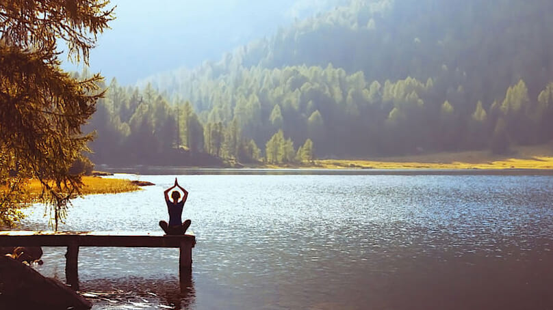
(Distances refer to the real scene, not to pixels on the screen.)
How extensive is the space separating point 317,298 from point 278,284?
3042 mm

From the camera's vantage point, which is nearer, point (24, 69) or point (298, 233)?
point (24, 69)

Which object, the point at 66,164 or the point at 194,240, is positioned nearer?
the point at 66,164

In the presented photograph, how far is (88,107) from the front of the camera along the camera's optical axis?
22.2 m

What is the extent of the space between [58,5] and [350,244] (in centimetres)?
2434

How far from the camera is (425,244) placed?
38531mm

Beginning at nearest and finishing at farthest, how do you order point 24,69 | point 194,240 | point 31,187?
point 24,69 → point 194,240 → point 31,187

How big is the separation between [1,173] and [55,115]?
4601mm

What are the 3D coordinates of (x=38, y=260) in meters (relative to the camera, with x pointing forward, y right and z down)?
(29.70, -12.64, 5.62)

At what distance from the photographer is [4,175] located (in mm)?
24547

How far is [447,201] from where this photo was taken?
77.7 metres

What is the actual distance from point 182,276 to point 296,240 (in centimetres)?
1425

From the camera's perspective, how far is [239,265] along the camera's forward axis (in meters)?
30.2

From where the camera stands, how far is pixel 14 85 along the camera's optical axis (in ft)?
69.9

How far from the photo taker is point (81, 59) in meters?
22.6

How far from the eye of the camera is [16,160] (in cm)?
2320

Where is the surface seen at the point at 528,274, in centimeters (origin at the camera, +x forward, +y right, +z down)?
(2817, 1271, 605)

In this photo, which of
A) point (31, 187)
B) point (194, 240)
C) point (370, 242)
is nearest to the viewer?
point (194, 240)

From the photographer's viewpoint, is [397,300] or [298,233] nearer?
[397,300]

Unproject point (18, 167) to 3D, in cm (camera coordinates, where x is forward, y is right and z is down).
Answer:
(2427, -1122, 55)

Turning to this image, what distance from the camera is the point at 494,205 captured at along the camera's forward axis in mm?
70812

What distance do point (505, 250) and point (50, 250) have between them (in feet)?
92.7

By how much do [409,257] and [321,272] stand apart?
7.39 metres
